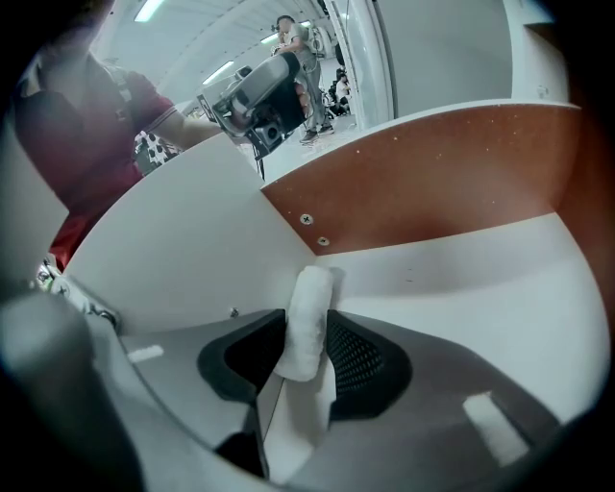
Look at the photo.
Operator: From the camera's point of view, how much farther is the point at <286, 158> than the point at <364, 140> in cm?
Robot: 132 cm
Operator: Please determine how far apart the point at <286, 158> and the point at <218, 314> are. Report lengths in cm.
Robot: 160 cm
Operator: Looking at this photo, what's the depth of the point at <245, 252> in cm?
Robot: 10 cm
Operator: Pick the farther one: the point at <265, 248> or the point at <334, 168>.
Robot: The point at <265, 248>
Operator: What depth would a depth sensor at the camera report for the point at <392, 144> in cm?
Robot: 7 cm
